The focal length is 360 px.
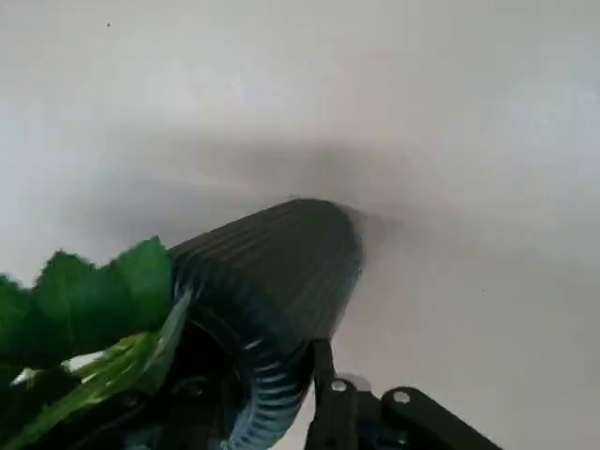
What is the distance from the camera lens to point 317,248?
0.657 feet

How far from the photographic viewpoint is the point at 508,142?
254mm

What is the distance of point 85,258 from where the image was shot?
43.0cm

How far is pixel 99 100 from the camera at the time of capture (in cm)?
37.2

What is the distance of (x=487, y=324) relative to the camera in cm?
28.5

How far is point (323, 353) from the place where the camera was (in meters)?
0.135

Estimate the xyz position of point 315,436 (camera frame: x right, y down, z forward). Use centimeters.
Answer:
(0.3, 4.6, 7.9)

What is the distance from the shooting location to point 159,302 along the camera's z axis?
12.4 centimetres

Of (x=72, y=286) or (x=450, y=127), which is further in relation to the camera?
(x=450, y=127)

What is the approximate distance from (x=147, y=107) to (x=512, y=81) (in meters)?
0.313

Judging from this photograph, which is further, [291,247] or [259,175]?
[259,175]

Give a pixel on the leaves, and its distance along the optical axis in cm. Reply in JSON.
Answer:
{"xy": [89, 305], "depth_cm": 11.5}

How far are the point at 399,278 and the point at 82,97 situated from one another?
14.53 inches

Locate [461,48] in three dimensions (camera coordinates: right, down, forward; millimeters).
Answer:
(112, -124, 251)

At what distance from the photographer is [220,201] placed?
0.346 meters

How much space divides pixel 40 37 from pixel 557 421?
1.970 ft

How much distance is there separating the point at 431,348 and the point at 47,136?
460 mm

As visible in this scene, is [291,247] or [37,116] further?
[37,116]
